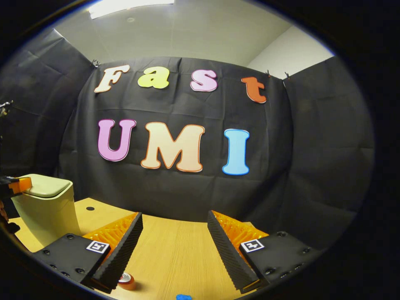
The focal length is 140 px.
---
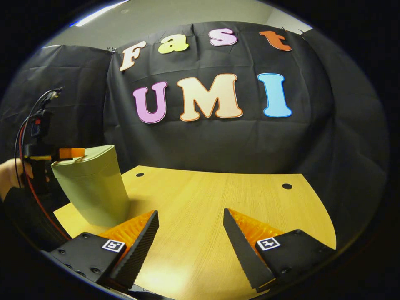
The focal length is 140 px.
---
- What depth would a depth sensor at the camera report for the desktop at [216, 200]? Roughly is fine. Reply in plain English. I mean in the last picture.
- Its depth is about 526 millimetres.
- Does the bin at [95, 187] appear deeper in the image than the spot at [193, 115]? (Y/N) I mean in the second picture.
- N
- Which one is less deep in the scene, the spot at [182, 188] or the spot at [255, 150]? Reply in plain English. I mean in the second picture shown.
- Should be the spot at [182, 188].
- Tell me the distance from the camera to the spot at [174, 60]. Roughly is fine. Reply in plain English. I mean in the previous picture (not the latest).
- I'd estimate 900 millimetres.
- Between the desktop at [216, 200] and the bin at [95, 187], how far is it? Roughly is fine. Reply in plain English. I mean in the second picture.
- That's roughly 452 millimetres.
